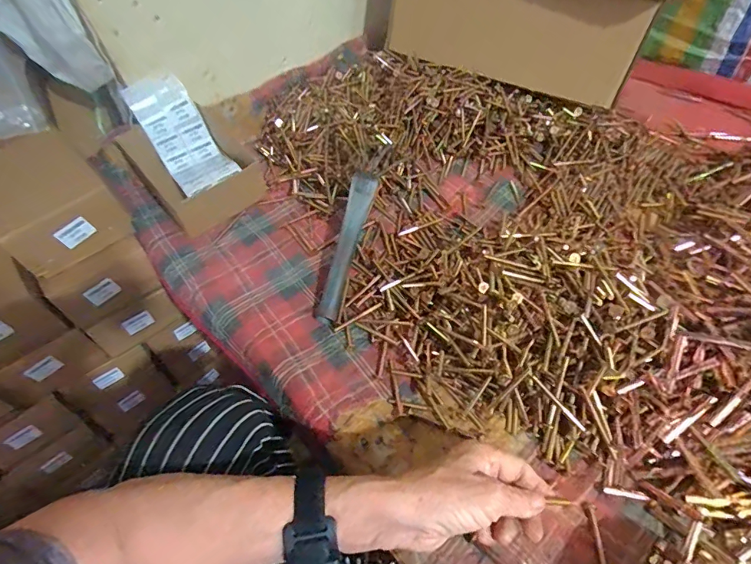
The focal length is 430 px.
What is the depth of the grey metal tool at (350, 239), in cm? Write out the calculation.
Edge pixels: (367, 174), (322, 321)
Actual size across the line of sight ≈ 19.9 cm
Size in pixels = √((367 − 322)² + (321 − 174)²) = 154 px
Distance from the camera = focal length × actual size ÷ size in pixels = 430 × 19.9 ÷ 154 = 55.6 cm
